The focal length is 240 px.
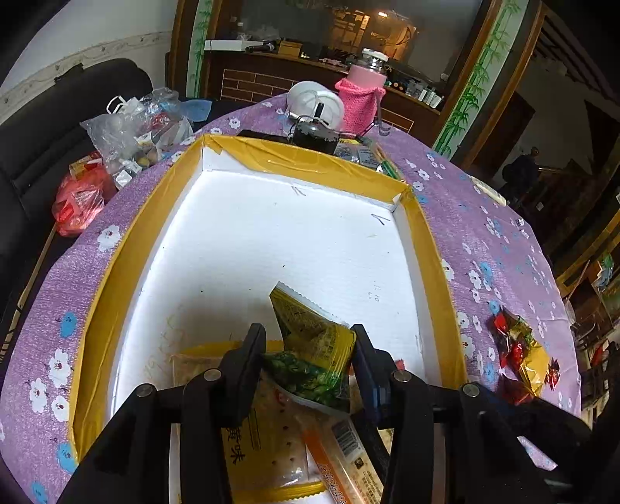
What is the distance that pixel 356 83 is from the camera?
0.319 meters

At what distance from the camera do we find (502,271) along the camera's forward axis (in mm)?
299

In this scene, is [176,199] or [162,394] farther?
[176,199]

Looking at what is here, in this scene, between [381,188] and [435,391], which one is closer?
[435,391]

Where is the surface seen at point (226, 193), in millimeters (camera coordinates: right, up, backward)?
(-76, 71, -211)

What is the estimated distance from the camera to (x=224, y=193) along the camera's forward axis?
21.0 cm

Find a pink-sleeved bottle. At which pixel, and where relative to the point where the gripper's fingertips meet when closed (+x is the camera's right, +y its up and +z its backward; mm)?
(362, 96), offset (99, 332, -197)

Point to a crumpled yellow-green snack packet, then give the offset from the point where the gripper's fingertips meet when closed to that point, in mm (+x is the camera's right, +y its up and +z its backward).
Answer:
(310, 337), offset (2, 5, 34)

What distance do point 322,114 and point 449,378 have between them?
0.379m

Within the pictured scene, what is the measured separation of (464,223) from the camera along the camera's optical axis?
33.6 centimetres

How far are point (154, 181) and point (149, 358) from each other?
177mm

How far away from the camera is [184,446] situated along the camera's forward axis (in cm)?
4.4

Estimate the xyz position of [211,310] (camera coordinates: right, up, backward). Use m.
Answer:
(-0.064, -0.029, -0.150)

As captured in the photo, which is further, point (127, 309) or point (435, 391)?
point (127, 309)

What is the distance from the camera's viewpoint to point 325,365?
0.087m

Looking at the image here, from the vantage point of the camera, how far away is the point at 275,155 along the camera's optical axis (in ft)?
0.721

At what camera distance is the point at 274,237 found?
0.198 meters

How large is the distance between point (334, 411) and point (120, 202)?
0.248 m

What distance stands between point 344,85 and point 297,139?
203 mm
